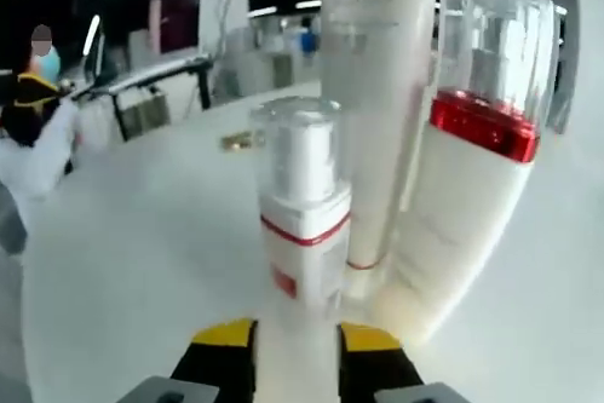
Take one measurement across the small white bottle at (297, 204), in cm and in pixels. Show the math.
Real size ≈ 3.2 cm
Edge pixels: (260, 208), (350, 199)
Size in pixels = √((350 − 260)² + (208 − 199)²) = 90 px
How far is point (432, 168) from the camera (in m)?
0.074
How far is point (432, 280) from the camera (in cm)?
8.9
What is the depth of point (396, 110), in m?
0.083
